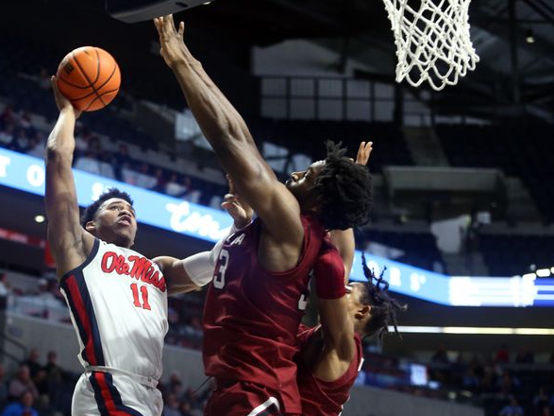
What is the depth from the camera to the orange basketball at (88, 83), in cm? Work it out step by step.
Opposite edges: (55, 78), (121, 78)
Real span across the line of sight ≈ 28.2 cm
Span in pixels = 121 - 55 = 66 px
Focal length ≈ 1120 px
Distance = focal length × real span / span in pixels = 1120 × 28.2 / 66 = 478.5 cm
